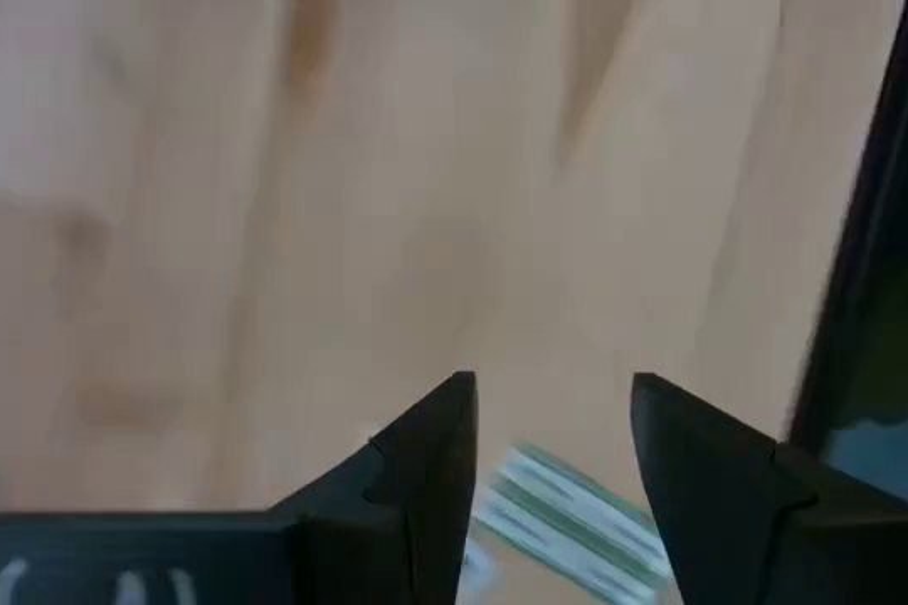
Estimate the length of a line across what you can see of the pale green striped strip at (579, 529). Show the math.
True size ≈ 4.0 cm
Endpoints: (554, 570), (605, 489)
Apparent size = √((605 - 554)² + (570 - 489)²) = 96 px
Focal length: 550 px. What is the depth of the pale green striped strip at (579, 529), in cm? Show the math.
Distance = focal length · true size / apparent size = 550 · 4.0 / 96 = 22.9 cm
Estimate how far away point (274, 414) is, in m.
0.200
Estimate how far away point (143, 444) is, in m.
0.194
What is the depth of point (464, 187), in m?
0.203
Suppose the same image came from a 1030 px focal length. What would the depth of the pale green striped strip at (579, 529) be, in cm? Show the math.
Distance = focal length · true size / apparent size = 1030 · 4.0 / 96 = 42.9 cm
